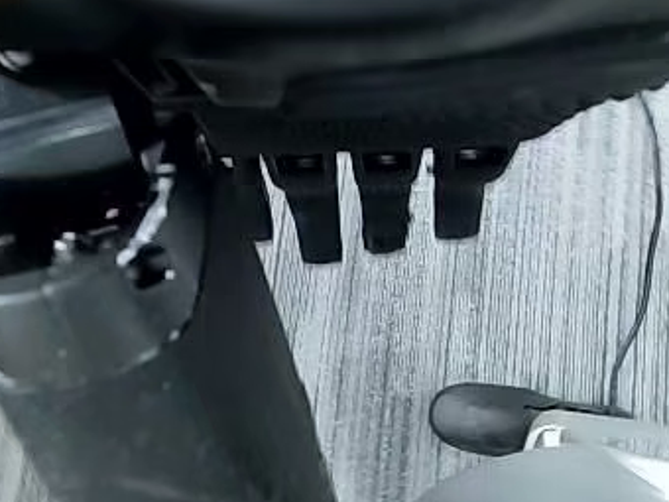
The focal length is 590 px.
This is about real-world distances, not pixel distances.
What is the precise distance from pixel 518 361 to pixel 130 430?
0.57 metres

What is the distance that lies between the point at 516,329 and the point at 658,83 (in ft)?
1.83

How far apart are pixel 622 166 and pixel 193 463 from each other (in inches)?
25.57

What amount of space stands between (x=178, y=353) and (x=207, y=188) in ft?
0.06

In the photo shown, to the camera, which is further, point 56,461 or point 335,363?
point 335,363

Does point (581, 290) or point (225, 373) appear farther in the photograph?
point (581, 290)

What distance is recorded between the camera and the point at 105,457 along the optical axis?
0.220 ft

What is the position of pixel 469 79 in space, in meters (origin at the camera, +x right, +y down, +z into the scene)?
(0.013, -0.016, 0.059)

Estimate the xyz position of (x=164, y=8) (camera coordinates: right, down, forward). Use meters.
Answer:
(-0.013, -0.019, 0.047)

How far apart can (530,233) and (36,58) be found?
61.1cm

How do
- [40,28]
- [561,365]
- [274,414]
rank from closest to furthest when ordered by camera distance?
[40,28] → [274,414] → [561,365]

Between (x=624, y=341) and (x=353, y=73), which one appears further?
(x=624, y=341)

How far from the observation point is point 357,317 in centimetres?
61.8

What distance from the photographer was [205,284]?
6.5 cm

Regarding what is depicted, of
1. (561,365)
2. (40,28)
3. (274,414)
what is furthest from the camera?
(561,365)

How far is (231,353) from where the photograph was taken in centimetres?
7.1

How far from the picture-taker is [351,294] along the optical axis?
626 millimetres

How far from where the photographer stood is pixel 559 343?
588mm

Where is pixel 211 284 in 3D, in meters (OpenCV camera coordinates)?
(-0.014, 0.004, 0.066)

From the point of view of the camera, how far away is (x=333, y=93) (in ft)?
0.20

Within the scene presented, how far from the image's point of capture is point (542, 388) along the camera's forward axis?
578 mm

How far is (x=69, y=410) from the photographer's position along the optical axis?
0.06 m

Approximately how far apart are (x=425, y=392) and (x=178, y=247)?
1.825 feet
